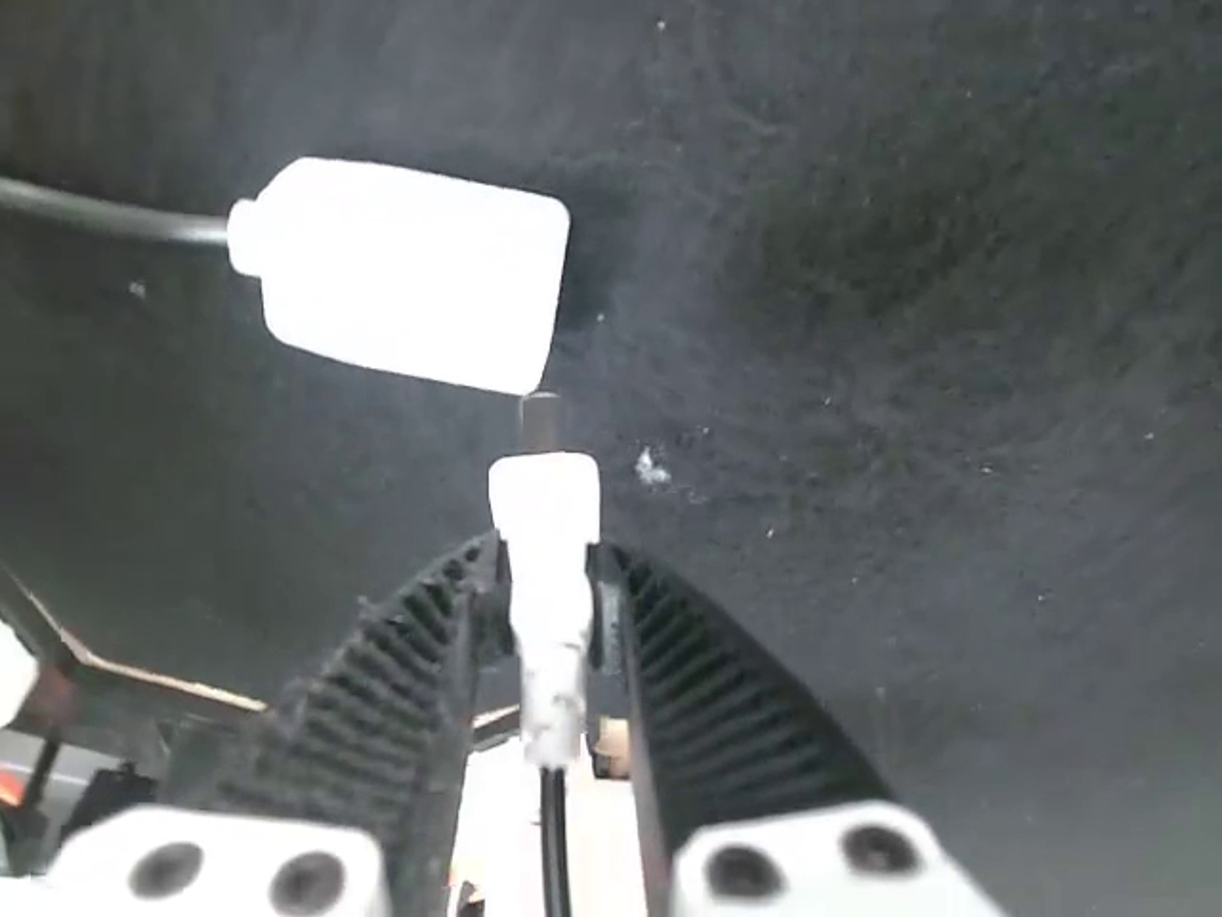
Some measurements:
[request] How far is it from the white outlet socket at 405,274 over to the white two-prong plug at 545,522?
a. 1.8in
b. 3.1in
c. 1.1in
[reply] a
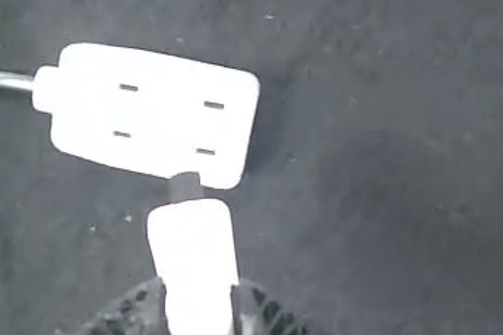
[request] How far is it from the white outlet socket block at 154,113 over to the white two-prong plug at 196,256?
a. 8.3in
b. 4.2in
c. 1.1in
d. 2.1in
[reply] d
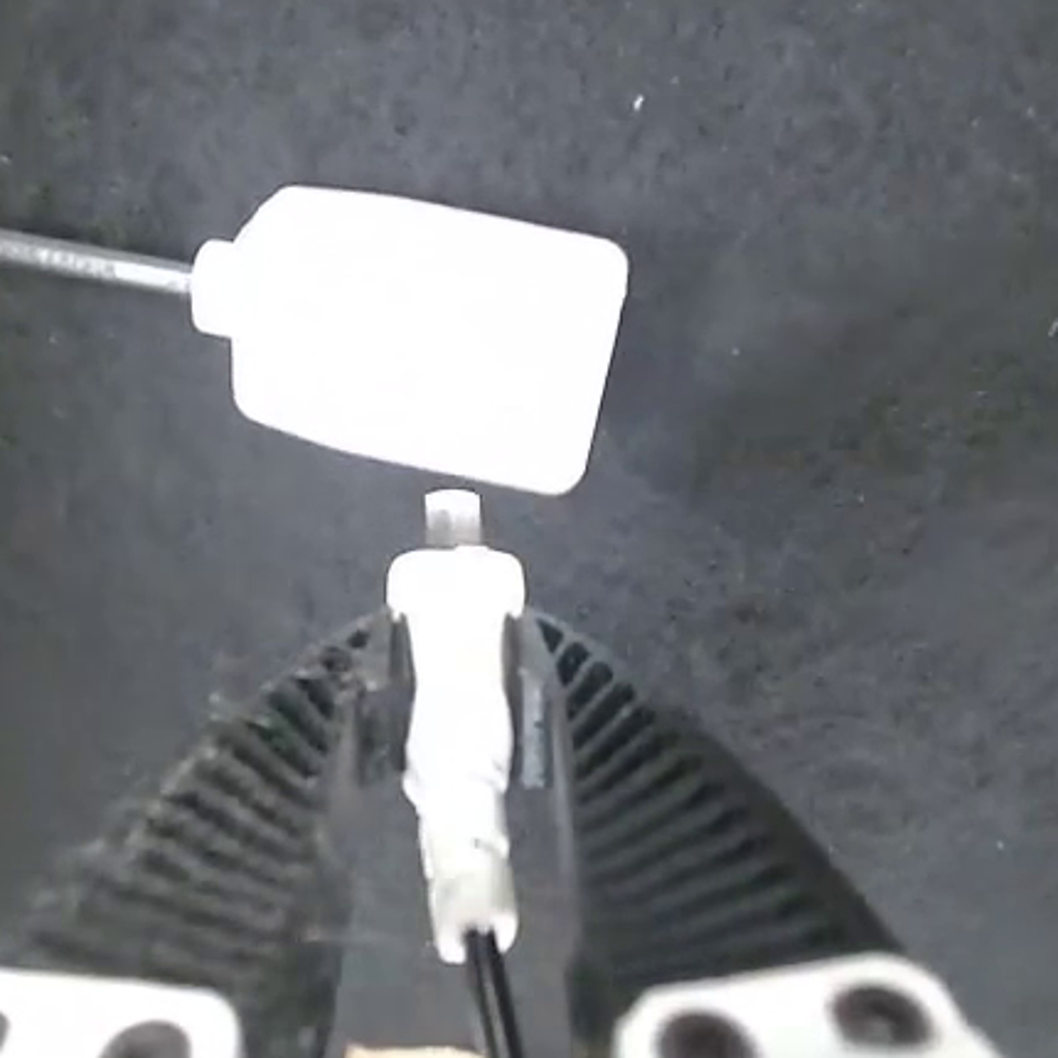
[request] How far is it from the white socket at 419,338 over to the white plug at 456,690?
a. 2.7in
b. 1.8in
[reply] b
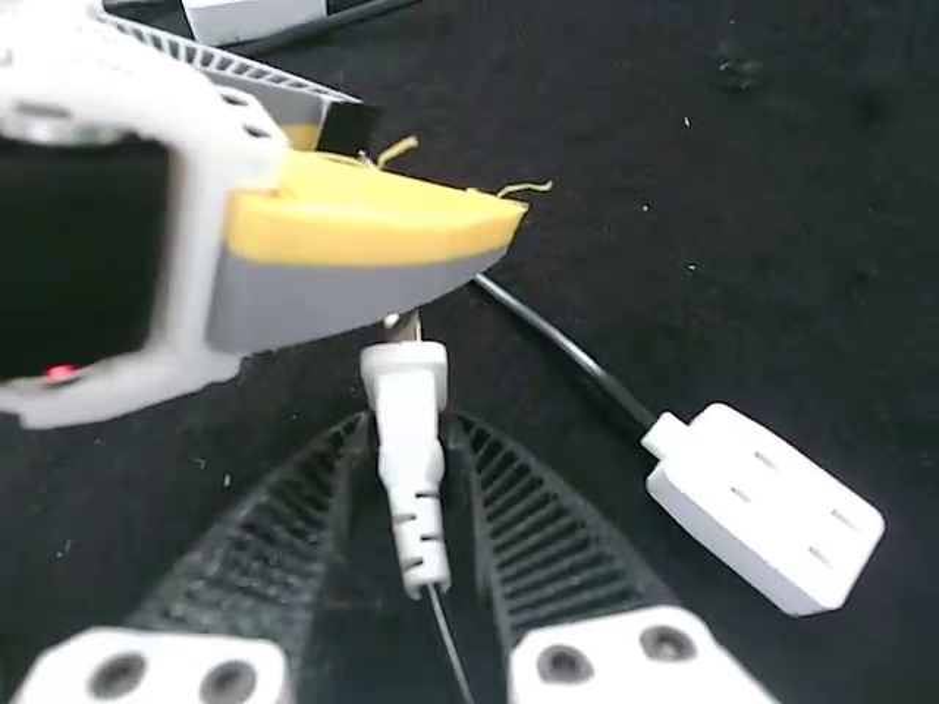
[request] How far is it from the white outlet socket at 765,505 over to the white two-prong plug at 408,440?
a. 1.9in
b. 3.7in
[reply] b
